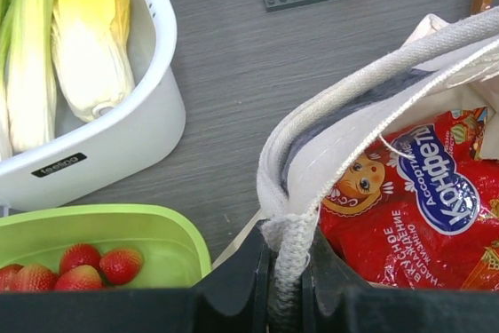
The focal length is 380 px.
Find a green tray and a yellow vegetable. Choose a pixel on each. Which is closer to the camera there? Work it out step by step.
Green tray: pixel (28, 238), depth: about 37.1 cm
Yellow vegetable: pixel (91, 8), depth: about 42.5 cm
Depths: 37.1 < 42.5
Closer to the camera: green tray
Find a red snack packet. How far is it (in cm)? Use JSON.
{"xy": [439, 220], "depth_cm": 32.9}
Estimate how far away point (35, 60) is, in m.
0.40
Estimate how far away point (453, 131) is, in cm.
37.4
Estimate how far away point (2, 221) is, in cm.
35.5
